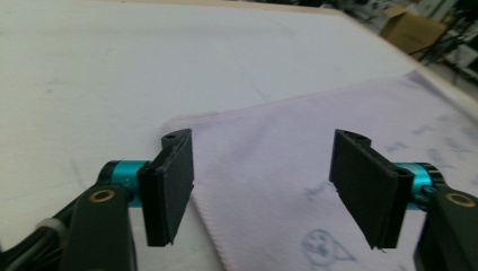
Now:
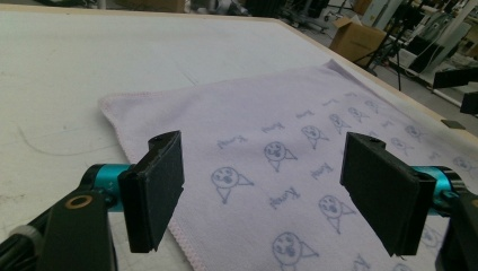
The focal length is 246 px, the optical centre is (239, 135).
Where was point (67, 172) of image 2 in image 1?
hidden
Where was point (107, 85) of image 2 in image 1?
[169, 99]
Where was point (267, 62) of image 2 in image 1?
[342, 70]
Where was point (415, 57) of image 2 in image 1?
[476, 55]
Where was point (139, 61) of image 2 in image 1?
[202, 66]
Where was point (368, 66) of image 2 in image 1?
[418, 62]
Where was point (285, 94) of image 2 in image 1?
[369, 116]
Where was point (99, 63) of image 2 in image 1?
[159, 68]
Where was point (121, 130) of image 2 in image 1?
hidden
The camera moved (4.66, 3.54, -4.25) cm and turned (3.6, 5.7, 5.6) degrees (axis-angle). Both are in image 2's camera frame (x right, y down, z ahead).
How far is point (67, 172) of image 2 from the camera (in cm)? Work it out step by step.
Same point in image 1: hidden, so can't triangulate
Depth by eye ~ 14.6 cm
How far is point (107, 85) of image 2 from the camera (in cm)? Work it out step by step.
Same point in image 1: (169, 99)
Lens distortion: small
With the camera's turn undone = (169, 99) rotated by (-3.6, -5.7, -5.6) degrees = (140, 122)
Parallax in y = 122 - 85 = 37 px
Pixels from centre = 122 - 135 = -13 px
Depth = (focal length * move down - pixels from centre * move ahead) / parallax = (246 * 3.54 - (-13) * (-4.25)) / 37 = (870.84 - 55.25) / 37 = 815.59 / 37 = 22.0 cm
